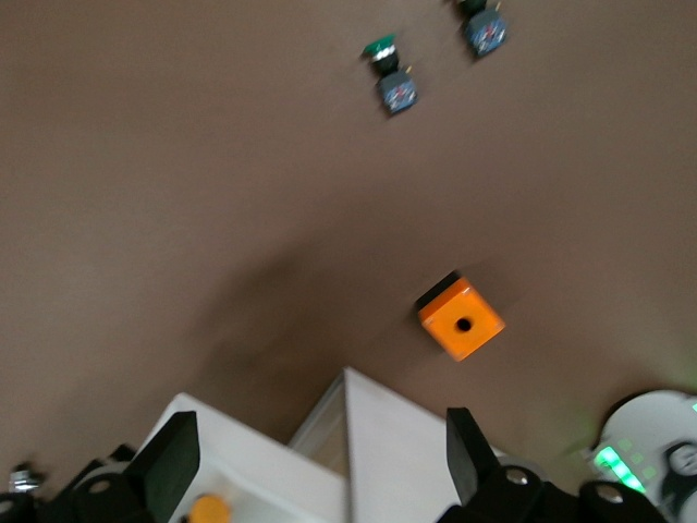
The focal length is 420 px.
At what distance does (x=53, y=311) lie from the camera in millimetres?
590

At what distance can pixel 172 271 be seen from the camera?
57.2 centimetres

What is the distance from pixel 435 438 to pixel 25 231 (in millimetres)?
618

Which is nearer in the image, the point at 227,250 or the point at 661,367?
the point at 227,250

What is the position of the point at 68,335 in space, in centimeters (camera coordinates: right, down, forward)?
(-40.9, 10.4, 60.3)

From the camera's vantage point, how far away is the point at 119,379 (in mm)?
629

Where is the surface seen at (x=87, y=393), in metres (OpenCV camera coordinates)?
(-0.402, 0.199, 0.637)

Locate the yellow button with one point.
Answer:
(208,508)

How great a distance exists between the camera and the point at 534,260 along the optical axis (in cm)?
57.4

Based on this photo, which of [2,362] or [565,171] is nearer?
[565,171]

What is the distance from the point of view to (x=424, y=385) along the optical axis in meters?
0.637

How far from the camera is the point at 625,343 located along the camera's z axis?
61.9 cm

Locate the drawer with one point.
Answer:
(251,457)

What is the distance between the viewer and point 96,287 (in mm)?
579

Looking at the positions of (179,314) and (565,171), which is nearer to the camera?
(565,171)

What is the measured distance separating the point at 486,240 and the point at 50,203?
57.2 cm

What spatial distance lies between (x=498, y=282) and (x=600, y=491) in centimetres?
50.9

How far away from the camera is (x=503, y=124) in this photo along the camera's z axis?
1.684ft

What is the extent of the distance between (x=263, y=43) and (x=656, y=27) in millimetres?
451
